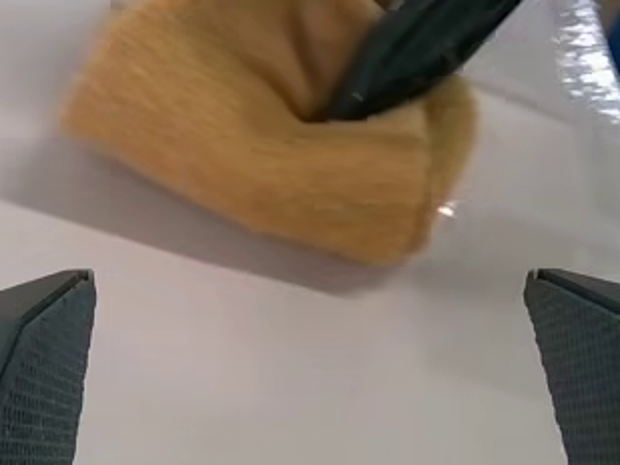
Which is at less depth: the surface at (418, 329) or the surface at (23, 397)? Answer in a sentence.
Looking at the surface at (418, 329) and the surface at (23, 397), the camera sits closer to the surface at (23, 397).

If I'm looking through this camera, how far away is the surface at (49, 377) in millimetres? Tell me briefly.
The camera is separated from the surface at (49, 377) by 82mm.

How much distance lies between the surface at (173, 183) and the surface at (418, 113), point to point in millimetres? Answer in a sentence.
A string stretched from the surface at (173, 183) to the surface at (418, 113) would measure 63mm.

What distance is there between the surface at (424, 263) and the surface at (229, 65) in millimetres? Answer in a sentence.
The vector from the surface at (424, 263) to the surface at (229, 65) has a length of 70mm.

